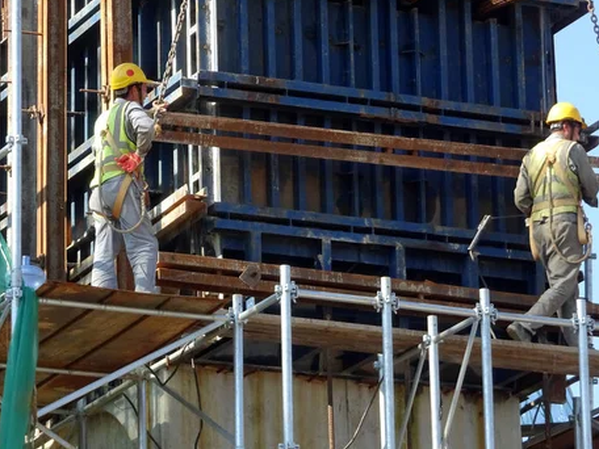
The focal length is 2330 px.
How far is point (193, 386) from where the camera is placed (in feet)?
84.6

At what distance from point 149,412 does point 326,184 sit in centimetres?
355

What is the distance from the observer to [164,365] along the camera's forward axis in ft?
84.1

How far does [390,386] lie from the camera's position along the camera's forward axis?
23486mm

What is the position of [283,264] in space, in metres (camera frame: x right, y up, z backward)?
(-0.18, -0.45, -26.15)

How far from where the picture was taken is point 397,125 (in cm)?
2784

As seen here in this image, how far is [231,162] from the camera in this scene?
88.0 ft

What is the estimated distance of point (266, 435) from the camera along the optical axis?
26.0m

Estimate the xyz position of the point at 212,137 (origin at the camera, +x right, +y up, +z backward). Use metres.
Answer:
(-0.97, 0.97, -25.99)

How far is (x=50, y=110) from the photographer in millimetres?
27625

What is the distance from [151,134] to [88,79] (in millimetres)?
5388

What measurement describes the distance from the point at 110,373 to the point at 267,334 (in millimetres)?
1792

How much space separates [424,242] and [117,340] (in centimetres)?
476

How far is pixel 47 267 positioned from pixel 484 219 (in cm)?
509

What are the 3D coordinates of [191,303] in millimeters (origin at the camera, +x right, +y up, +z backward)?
(-1089, -798, -23459)

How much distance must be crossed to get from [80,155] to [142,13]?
6.28 ft

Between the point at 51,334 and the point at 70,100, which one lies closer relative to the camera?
the point at 51,334

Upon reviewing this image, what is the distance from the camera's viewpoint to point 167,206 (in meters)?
26.6

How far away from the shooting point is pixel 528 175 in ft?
86.0
